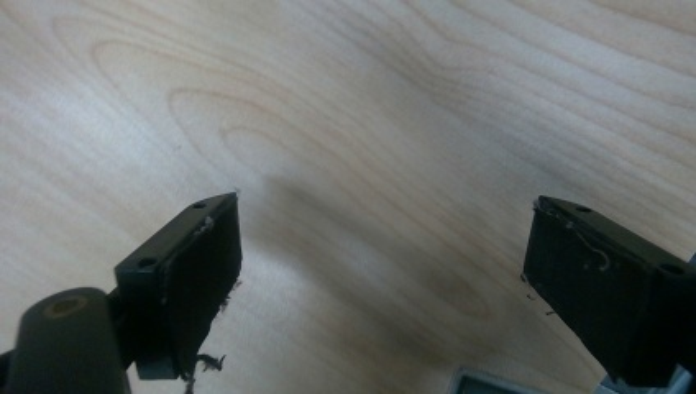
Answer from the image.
depth of the spot at pixel x=503, y=229 (millimetres): 113
the spot at pixel x=158, y=192 distance to camera (millimetres): 116
the spot at pixel x=448, y=183 depth (from camera) (millimetres): 113
the spot at pixel x=158, y=192 → the spot at pixel x=448, y=183 length (millimetres): 94
the spot at pixel x=624, y=189 z-depth (millimetres): 112
